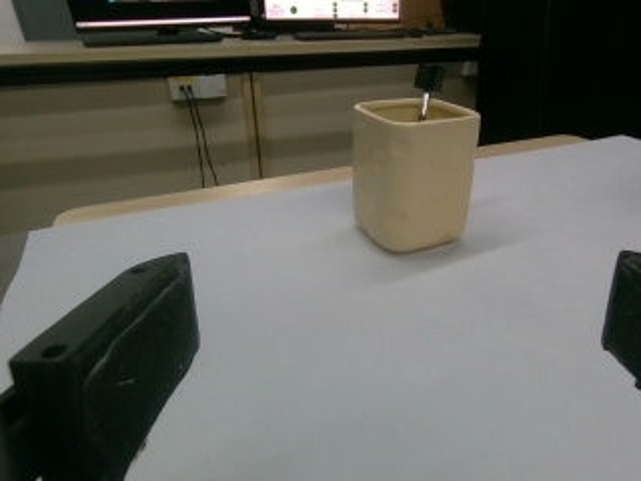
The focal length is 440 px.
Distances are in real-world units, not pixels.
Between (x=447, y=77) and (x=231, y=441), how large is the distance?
1.839 m

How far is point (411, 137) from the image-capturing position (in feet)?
0.990

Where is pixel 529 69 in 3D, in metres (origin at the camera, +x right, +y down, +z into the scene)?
(0.700, -0.574, 1.395)

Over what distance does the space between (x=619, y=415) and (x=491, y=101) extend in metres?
1.416

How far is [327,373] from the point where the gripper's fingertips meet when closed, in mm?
149

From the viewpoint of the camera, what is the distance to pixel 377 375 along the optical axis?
9.52 inches

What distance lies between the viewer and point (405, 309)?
0.958 feet

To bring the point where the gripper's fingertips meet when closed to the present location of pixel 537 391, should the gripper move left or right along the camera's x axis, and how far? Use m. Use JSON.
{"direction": "right", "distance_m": 0.098}

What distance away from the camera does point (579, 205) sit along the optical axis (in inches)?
16.92

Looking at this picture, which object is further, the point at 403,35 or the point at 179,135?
the point at 403,35

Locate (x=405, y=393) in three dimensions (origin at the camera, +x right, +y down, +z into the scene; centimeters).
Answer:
(4.6, 8.2, 22.9)

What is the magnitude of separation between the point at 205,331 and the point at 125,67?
0.932 m

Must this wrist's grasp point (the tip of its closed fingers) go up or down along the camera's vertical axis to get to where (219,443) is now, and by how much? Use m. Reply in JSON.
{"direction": "down", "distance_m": 0.089}

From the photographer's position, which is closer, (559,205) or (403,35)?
(559,205)

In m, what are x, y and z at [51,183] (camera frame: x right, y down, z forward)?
(-0.800, -0.171, 1.358)

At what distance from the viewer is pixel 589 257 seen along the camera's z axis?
33.9 centimetres

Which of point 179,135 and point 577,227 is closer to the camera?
point 577,227

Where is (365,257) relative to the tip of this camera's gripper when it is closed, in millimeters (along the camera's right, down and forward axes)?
(19, 6, 244)

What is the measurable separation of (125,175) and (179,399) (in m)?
1.345

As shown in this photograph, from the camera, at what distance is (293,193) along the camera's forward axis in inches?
18.94

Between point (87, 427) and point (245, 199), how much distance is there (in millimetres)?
416

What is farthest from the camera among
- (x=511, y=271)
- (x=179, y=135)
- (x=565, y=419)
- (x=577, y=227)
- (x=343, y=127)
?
(x=343, y=127)

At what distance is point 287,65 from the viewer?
1.142 meters

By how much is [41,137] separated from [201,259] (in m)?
1.207

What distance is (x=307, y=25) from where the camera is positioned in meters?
1.762

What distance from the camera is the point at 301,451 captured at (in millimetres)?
203

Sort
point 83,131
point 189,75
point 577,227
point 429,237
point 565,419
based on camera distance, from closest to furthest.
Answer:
point 565,419 → point 429,237 → point 577,227 → point 189,75 → point 83,131
